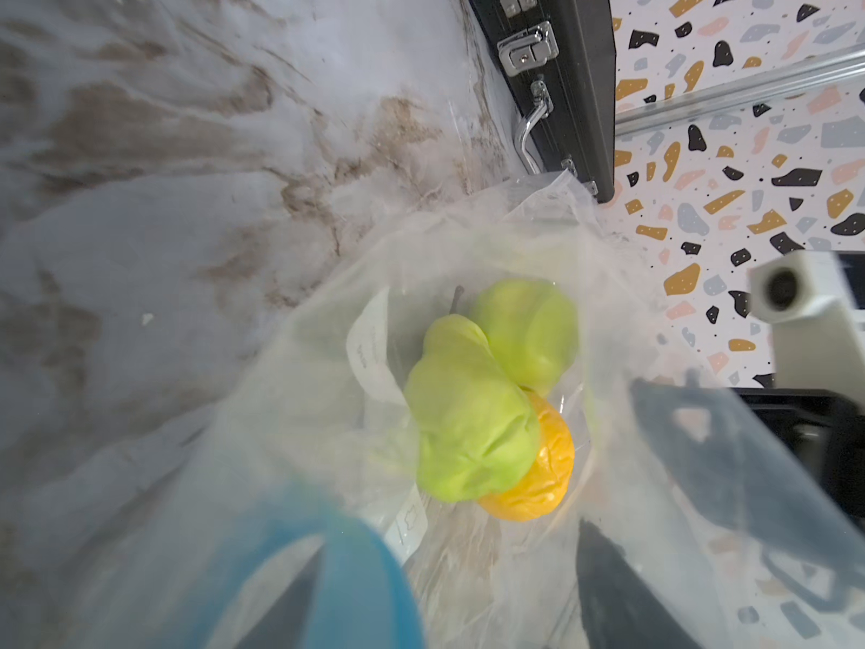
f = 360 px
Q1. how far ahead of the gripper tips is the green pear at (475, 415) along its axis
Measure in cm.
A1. 5.6

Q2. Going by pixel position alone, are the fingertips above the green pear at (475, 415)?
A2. no

